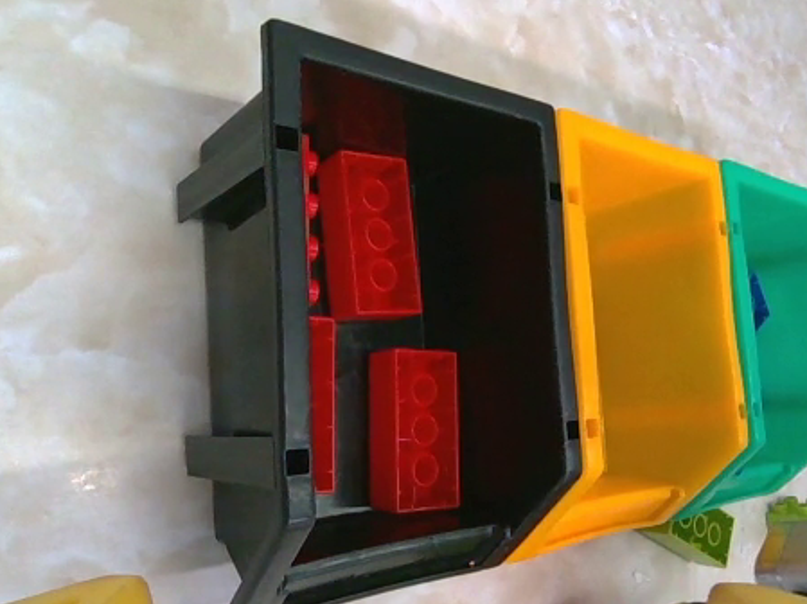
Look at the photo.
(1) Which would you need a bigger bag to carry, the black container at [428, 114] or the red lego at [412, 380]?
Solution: the black container
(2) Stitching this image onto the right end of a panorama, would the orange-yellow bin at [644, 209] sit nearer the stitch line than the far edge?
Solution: no
